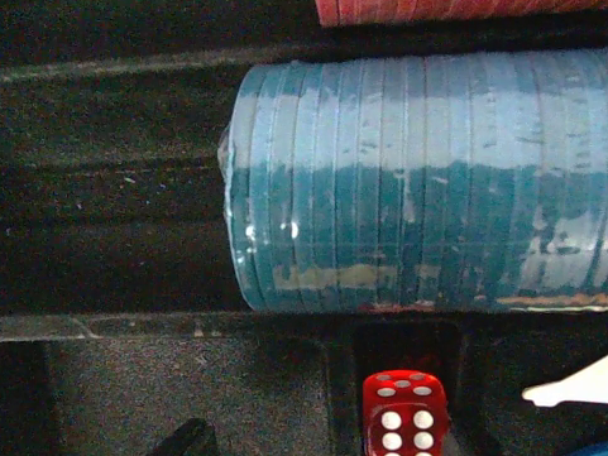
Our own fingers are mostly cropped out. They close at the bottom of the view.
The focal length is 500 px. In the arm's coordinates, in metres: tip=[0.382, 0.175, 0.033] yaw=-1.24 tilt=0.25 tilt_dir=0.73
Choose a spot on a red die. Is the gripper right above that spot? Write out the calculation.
Red die: at (405, 411)
Where the gripper would land: (329, 436)
Error right in the image ≈ 0.014 m
Error up in the image ≈ 0.008 m
Image right, in the arm's axes = (cos(yaw), sin(yaw)) = (cos(-1.24), sin(-1.24)) = (0.325, -0.946)
Image up, in the arm's axes = (-sin(yaw), cos(yaw)) = (0.946, 0.325)
Move = error right × image right + error up × image up = 0.014 × (0.325, -0.946) + 0.008 × (0.946, 0.325) = (0.012, -0.011) m
Target = tip + move = (0.382, 0.175) + (0.012, -0.011) = (0.394, 0.164) m
Length of the move = √(0.012² + (-0.011)²) = 0.016 m
Lined up (within 0.02 m)? 0.016 < 0.02, so yes
